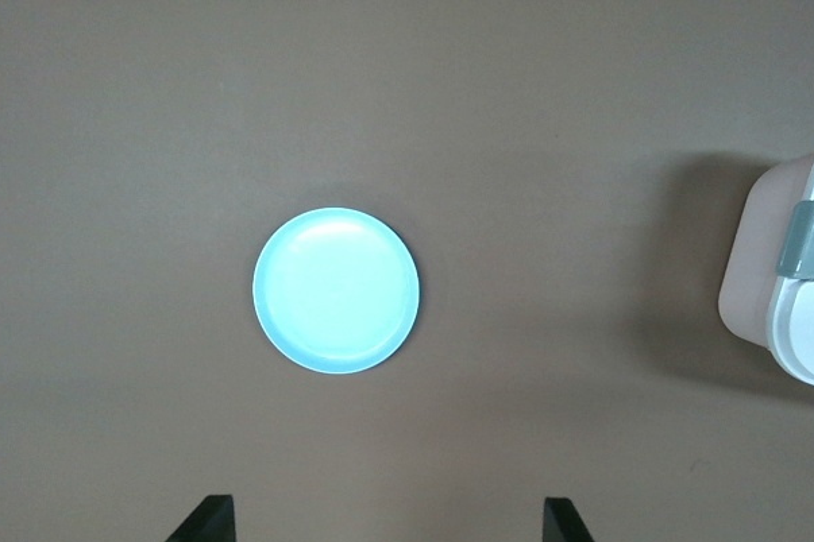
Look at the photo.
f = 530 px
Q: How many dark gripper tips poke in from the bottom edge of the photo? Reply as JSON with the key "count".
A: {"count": 2}
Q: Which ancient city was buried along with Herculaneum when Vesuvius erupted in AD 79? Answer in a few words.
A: Pompeii
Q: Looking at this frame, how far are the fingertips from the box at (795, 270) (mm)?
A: around 438 millimetres
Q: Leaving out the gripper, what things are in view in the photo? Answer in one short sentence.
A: A light blue disc-like plate or lid and part of a pale container with a latch are on a plain surface.
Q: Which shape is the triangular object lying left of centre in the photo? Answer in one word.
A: Round
